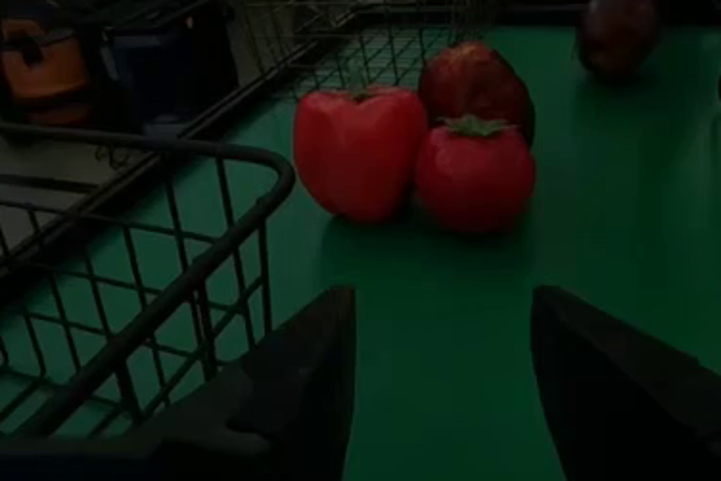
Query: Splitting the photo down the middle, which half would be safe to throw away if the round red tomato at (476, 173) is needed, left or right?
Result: Left
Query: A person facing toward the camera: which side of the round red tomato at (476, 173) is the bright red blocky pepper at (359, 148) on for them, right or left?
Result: Right
